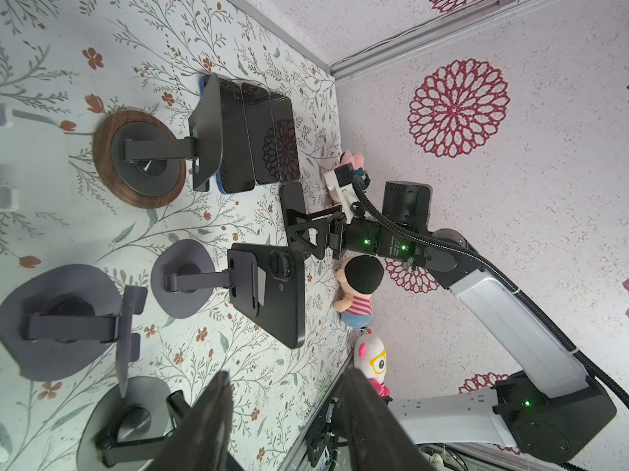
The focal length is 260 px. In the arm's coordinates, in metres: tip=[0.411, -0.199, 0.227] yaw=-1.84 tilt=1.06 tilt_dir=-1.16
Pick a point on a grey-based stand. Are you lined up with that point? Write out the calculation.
Grey-based stand: at (55, 313)
Where the gripper would land if it went straight down: (99, 327)
Gap right in the picture ~ -0.011 m
Gap up in the picture ~ 0.006 m
Picture right, in the arm's axes = (cos(yaw), sin(yaw)) = (cos(-1.84), sin(-1.84)) = (-0.266, -0.964)
Picture up, in the arm's axes = (-sin(yaw), cos(yaw)) = (0.964, -0.266)
Move = gap right * picture right + gap up * picture up = -0.011 * (-0.266, -0.964) + 0.006 * (0.964, -0.266) = (0.009, 0.009) m
Goal = tip + move = (0.411, -0.199) + (0.009, 0.009) = (0.420, -0.190) m
Distance to move = sqrt(0.009**2 + 0.009**2) = 0.013 m
Lined up (within 0.02 m)? 0.013 < 0.02, so yes
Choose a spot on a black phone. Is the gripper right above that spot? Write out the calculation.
Black phone: at (280, 270)
Where the gripper would land if it went straight down: (99, 327)
Gap right in the picture ~ 0.081 m
Gap up in the picture ~ 0.037 m
Picture right, in the arm's axes = (cos(yaw), sin(yaw)) = (cos(-1.84), sin(-1.84)) = (-0.266, -0.964)
Picture up, in the arm's axes = (-sin(yaw), cos(yaw)) = (0.964, -0.266)
Move = gap right * picture right + gap up * picture up = 0.081 * (-0.266, -0.964) + 0.037 * (0.964, -0.266) = (0.014, -0.088) m
Goal = tip + move = (0.411, -0.199) + (0.014, -0.088) = (0.425, -0.287) m
Distance to move = sqrt(0.014**2 + (-0.088)**2) = 0.089 m
Lined up (within 0.02 m)? 0.089 >= 0.02, so no
